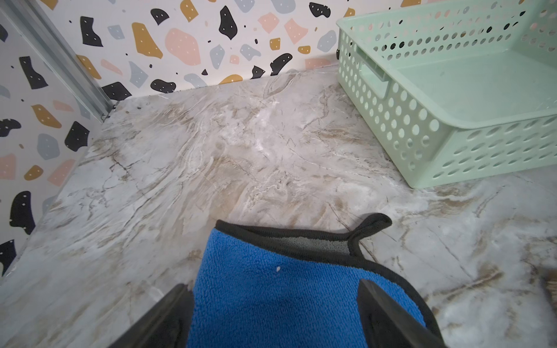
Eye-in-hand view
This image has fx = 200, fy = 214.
How far is it, along the gripper's heading, from the fingertips to the mint-green perforated basket located at (447, 69)? Answer in cm. A rough figure will do.
Still 30cm.

displacement to the blue cloth located at (260, 306), fingertip origin, gripper axes
Answer in cm. A rough figure will do.
To get to the blue cloth located at (260, 306): 1cm to the left, 4cm down and 2cm forward.

Please give the horizontal and the vertical move that line up the jaws with the mint-green perforated basket located at (447, 69). Answer in cm. A rough figure will do.
Adjust 28cm to the right and 9cm up.

